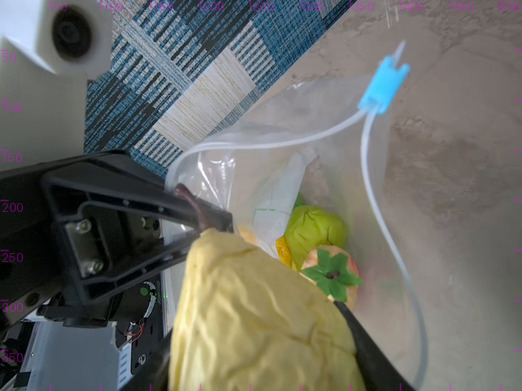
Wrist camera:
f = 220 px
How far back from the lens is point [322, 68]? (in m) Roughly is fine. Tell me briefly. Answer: 0.42m.
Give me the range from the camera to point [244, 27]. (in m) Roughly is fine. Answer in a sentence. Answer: Its depth is about 0.47m.
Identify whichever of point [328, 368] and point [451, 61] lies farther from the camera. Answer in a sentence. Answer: Point [451, 61] is farther.
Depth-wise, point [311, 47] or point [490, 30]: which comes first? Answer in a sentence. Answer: It's point [490, 30].
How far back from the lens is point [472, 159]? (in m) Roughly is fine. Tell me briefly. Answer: Roughly 0.22m.
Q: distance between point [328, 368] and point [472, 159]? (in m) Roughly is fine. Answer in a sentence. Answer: They're about 0.27m apart.
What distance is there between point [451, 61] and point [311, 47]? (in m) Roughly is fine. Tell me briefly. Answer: Estimated: 0.27m.
